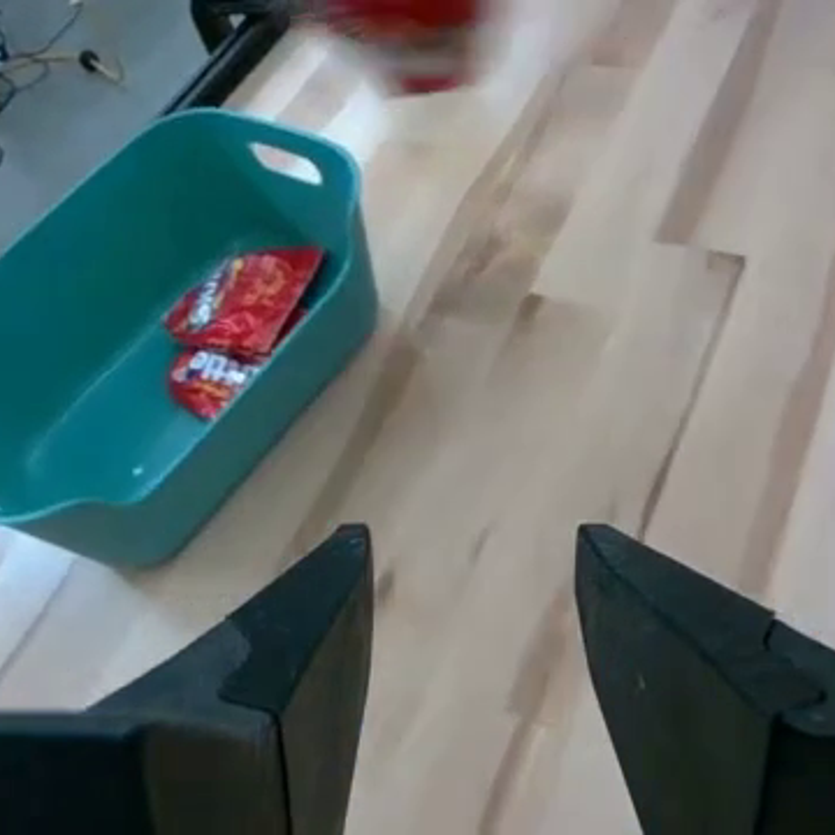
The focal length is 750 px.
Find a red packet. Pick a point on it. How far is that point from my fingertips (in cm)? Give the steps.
Where the fingertips would meet: pixel (477, 555), depth ≈ 11.0 cm
Red packet: pixel (228, 316), depth ≈ 36.1 cm
Ahead = object depth - fingertip depth = 36.1 - 11.0 = 25.1 cm
Right of the fingertips ≈ -9.6 cm
Down from the fingertips ≈ -7.1 cm
Straight-line distance = √(ahead² + right² + down²) = √(25.1² + (-9.6)² + (-7.1)²) = 27.8 cm
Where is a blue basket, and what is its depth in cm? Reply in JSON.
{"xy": [33, 418], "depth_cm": 37.5}
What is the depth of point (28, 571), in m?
0.344
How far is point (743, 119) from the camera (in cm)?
37.7
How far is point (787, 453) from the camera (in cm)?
27.8
